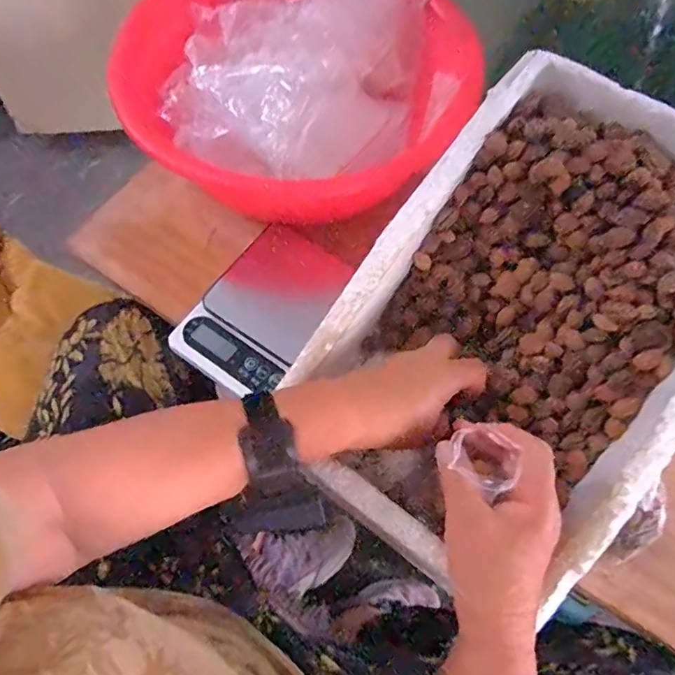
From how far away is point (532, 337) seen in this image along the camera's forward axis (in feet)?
1.470

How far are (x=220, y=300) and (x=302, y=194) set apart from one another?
0.134 m

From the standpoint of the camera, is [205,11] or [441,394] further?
[205,11]

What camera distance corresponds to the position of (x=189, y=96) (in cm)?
52.9

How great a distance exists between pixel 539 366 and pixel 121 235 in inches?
18.76

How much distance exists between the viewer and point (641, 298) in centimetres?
41.2

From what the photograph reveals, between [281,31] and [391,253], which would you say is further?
[281,31]

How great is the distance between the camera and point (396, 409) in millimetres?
391

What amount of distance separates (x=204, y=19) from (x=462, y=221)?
1.240 feet

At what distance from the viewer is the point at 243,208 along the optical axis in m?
0.500

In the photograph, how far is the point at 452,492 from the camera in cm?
35.0

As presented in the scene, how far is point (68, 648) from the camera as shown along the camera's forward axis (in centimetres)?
24.0

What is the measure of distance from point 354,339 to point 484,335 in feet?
0.384

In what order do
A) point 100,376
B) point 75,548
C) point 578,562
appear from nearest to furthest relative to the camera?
1. point 75,548
2. point 578,562
3. point 100,376

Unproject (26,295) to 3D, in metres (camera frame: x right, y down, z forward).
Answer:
(-0.375, -0.050, 0.606)

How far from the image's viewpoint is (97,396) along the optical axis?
18.99 inches

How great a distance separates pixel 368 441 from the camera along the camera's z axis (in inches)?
14.82

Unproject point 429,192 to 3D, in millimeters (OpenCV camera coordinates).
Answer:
(76, -120, 433)

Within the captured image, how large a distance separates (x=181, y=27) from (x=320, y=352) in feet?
1.329

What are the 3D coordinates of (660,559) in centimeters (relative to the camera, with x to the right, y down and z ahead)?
(29.2, 20.1, 46.1)

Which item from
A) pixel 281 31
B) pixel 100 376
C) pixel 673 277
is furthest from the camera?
pixel 281 31

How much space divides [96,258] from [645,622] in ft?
2.160
